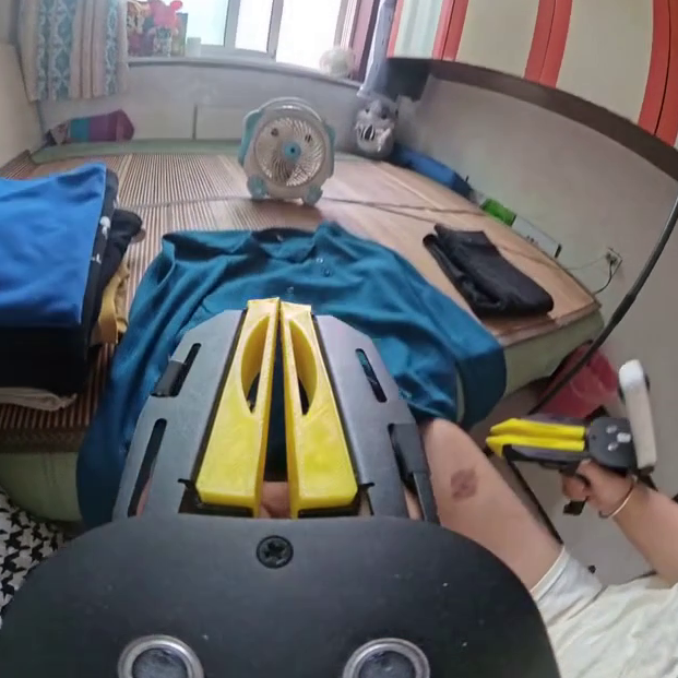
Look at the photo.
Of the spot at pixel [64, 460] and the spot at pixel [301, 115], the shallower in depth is the spot at pixel [64, 460].
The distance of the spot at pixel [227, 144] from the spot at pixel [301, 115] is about 89 cm.
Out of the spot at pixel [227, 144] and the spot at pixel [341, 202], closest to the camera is the spot at pixel [341, 202].
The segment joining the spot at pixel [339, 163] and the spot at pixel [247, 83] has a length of 75 cm.
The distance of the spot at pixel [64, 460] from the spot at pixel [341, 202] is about 107 cm.
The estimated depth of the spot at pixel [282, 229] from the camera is 72 cm.
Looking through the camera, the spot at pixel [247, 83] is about 134 cm away.
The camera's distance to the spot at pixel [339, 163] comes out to 152 cm.
